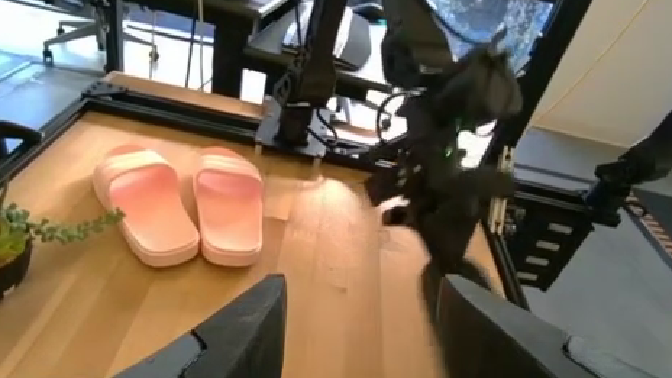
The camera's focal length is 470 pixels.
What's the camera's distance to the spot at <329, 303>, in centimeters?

58.2 centimeters

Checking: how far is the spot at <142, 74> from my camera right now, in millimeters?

2707 millimeters

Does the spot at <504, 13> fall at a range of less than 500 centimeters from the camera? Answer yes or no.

Yes

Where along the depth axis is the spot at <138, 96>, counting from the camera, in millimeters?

863 millimeters

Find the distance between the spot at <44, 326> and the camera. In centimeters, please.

45.5 centimeters

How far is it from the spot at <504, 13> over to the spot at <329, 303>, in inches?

128.3 inches

